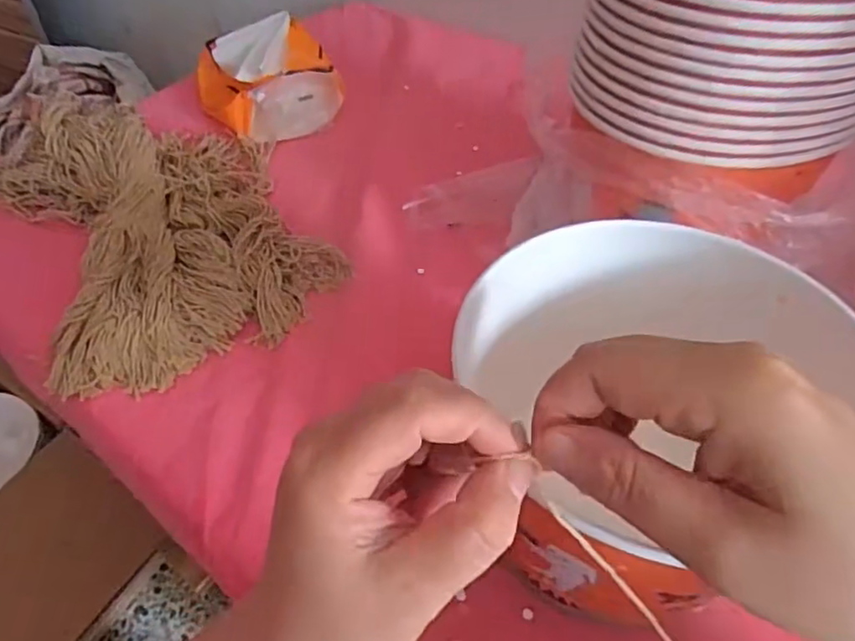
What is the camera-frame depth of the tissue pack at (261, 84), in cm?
61.5
